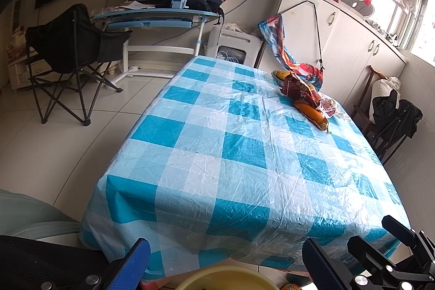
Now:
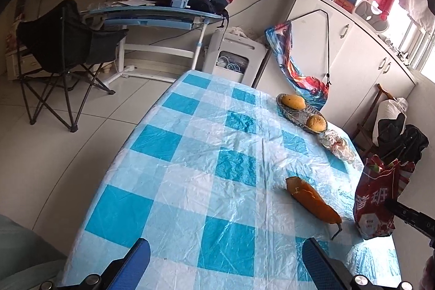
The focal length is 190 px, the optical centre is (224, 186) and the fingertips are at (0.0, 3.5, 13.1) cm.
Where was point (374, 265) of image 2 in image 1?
[374, 189]
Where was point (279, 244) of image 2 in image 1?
[284, 154]
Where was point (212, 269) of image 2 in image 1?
[233, 160]
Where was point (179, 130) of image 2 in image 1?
[197, 89]
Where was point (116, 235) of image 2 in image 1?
[157, 140]
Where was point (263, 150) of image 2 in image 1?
[264, 103]
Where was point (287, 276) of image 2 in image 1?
[294, 173]
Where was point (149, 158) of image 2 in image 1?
[177, 102]
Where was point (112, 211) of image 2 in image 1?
[153, 128]
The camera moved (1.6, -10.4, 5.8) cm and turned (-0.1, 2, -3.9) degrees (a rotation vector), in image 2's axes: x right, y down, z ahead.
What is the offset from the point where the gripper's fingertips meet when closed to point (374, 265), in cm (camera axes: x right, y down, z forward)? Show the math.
Match in image 1: (374, 189)
Lens distortion: too large to triangulate
Depth by eye ≈ 21.1 cm
Right of the camera ≈ 23.9 cm
Down from the camera ≈ 12.6 cm
From the fingertips = (right, down, depth) − fingertips = (23.9, 12.6, 21.1) − (0.0, 3.5, 13.1) = (23.9, 9.1, 8.0) cm
Would the fingertips close on that exact spot? no
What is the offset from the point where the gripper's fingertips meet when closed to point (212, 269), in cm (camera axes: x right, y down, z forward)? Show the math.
Match in image 1: (233, 160)
Lens distortion: small
Without the rotation = (233, 160) rotated by (0.1, -2, 3.9) degrees = (228, 160)
Shift in y = 160 − 269 = -109 px
Pixels from centre = 160 − 186 = -26 px
Depth = (focal length × move down − pixels from centre × move ahead) ÷ shift = (190 × (-10.4) − (-26) × 5.8) ÷ (-109) = (-1976 − (-150.8)) ÷ (-109) = -1825.2 ÷ (-109) = 16.7 cm
Right of the camera ≈ -1.2 cm
Down from the camera ≈ 7.9 cm
From the fingertips = (right, down, depth) − fingertips = (-1.2, 7.9, 16.7) − (0.0, 3.5, 13.1) = (-1.2, 4.4, 3.6) cm
Would the fingertips close on that exact spot? no
